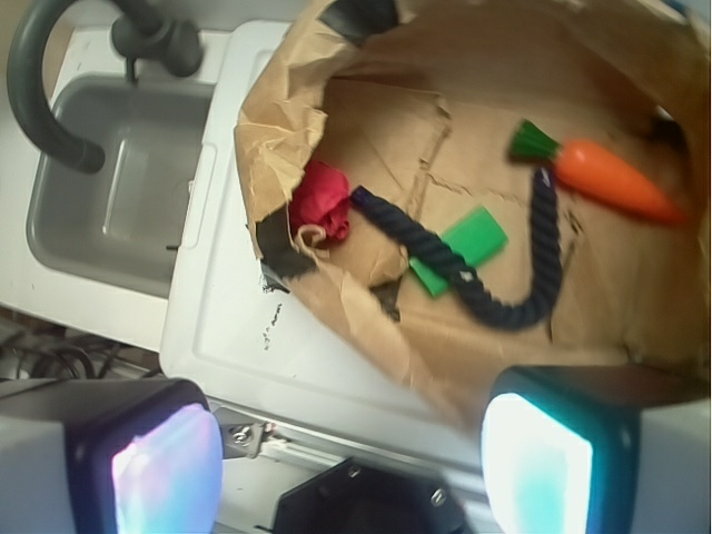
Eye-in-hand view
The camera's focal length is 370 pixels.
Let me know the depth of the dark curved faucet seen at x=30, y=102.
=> Around 19.3 cm.
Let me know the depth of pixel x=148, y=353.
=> Around 32.2 cm.
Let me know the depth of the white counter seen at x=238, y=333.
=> Around 28.6 cm.
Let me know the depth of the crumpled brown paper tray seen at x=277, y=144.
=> Around 16.7 cm.
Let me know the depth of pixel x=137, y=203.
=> Around 39.3 cm.
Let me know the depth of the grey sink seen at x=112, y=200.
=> Around 39.8 cm.
